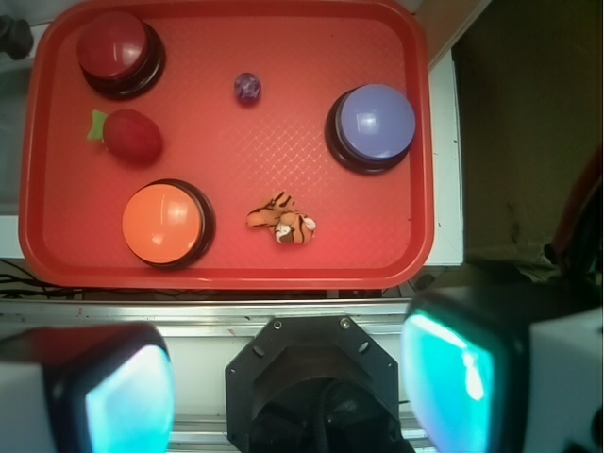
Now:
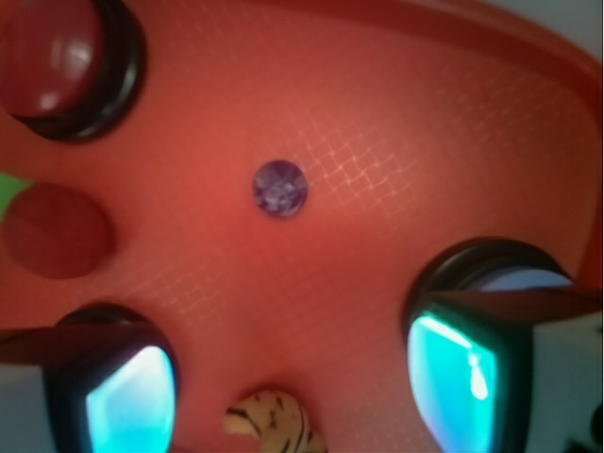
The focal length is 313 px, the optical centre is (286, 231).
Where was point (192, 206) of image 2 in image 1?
[203, 114]
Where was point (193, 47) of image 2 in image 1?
[188, 41]
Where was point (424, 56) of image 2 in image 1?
[299, 23]
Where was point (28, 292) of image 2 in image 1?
[106, 193]
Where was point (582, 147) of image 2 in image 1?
[386, 43]
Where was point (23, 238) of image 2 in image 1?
[121, 128]
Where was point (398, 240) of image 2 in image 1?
[311, 104]
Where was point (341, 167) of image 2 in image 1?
[274, 78]
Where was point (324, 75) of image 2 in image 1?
[255, 40]
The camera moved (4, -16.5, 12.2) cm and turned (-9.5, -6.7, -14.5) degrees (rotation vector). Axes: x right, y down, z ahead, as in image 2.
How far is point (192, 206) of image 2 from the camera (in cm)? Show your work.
Match in image 1: (203, 114)
Lens distortion: small
Corrected for the turn = (203, 114) rotated by (9.5, 6.7, 14.5) degrees = (276, 40)
Disparity in y = 40 - 206 = -166 px
Pixels from centre = 40 - 231 = -191 px
Depth = (focal length × move down - pixels from centre × move ahead) / disparity = (313 × (-16.5) - (-191) × 12.2) / (-166) = (-5164.5 - (-2330.2)) / (-166) = -2834.3 / (-166) = 17.1 cm
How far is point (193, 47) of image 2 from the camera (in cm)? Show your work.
Match in image 1: (188, 41)
Lens distortion: too large to triangulate
Depth by eye ≈ 15.9 cm
